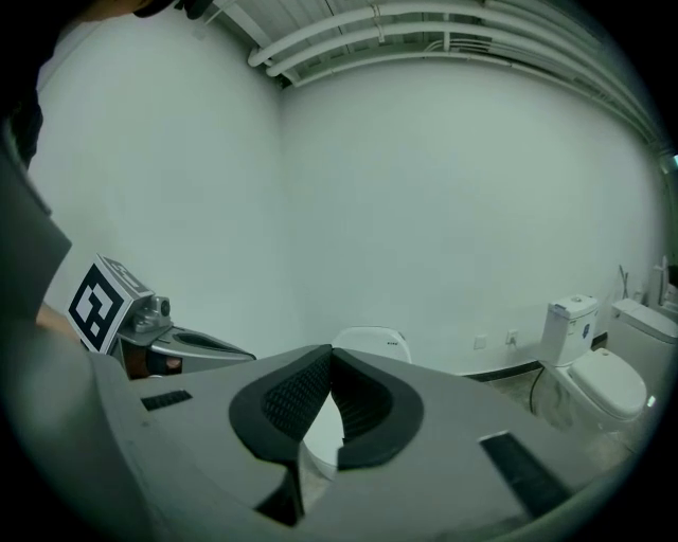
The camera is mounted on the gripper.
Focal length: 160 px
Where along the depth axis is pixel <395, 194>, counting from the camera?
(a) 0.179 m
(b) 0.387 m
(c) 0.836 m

c

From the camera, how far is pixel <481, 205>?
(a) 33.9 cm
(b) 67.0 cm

b

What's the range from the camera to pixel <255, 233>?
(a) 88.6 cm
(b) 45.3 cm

a

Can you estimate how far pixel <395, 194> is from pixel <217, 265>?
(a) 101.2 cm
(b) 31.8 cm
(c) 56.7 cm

a

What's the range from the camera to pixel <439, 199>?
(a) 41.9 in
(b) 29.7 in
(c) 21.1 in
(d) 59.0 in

b

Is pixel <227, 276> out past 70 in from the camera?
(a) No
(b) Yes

a

